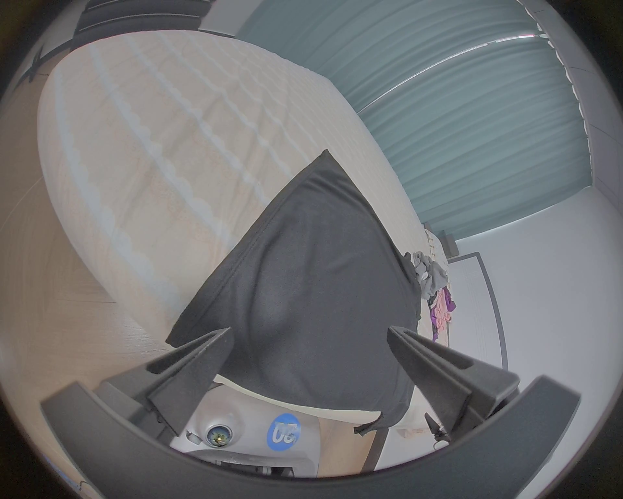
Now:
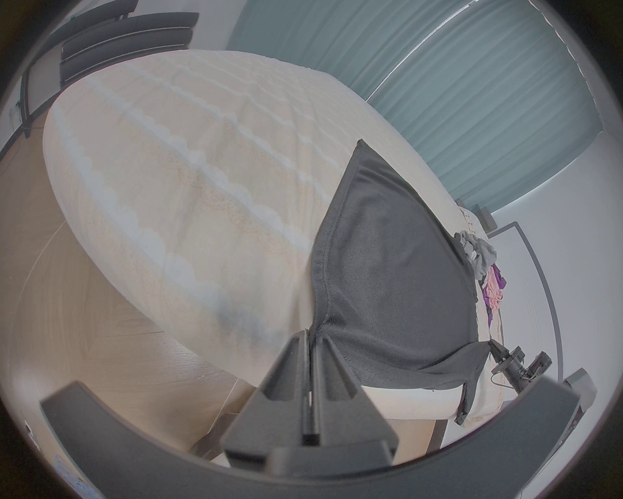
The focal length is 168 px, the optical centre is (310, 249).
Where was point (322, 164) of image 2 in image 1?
[271, 168]
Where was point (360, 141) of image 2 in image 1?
[325, 151]
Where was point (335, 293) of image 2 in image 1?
[244, 283]
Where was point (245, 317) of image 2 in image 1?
[163, 287]
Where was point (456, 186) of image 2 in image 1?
[427, 210]
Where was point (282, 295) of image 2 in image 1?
[196, 276]
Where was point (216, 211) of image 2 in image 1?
[158, 199]
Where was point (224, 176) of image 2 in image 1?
[173, 169]
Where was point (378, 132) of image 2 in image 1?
[354, 144]
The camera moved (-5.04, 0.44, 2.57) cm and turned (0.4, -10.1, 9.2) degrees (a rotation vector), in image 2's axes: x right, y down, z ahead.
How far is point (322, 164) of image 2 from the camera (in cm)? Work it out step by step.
Match in image 1: (271, 168)
Lens distortion: too large to triangulate
Estimated depth ≈ 21.4 cm
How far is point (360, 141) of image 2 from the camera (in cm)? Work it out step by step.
Match in image 1: (325, 151)
Lens distortion: too large to triangulate
Estimated depth ≈ 32.8 cm
